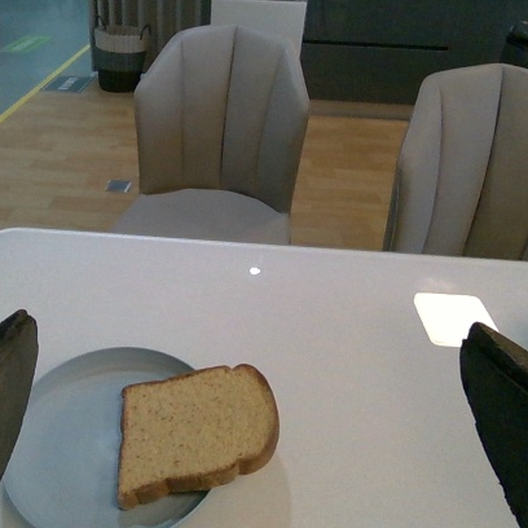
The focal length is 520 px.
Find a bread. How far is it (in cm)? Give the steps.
Position in the image: (198, 430)
Edge pixels: (121, 449), (277, 414)
Span in the image = sqrt((277 - 121)^2 + (449 - 414)^2) = 160 px
Real span ≈ 14.4 cm
Distance from the camera = focal length * real span / span in the image = 520 * 14.4 / 160 = 46.8 cm
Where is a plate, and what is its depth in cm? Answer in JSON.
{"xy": [61, 475], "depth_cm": 45.7}
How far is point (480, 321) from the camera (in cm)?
66.5
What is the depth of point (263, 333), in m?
0.634
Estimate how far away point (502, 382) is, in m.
0.087
